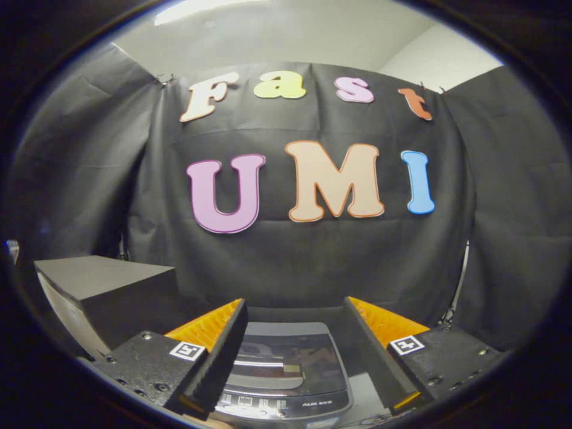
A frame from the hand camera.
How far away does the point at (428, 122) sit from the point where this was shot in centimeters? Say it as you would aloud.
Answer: sixty-nine centimetres
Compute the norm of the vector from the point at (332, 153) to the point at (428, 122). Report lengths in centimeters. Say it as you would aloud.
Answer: sixty-three centimetres
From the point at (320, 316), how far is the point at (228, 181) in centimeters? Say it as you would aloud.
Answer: sixty-eight centimetres
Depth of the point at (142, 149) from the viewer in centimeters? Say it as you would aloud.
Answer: sixty-seven centimetres
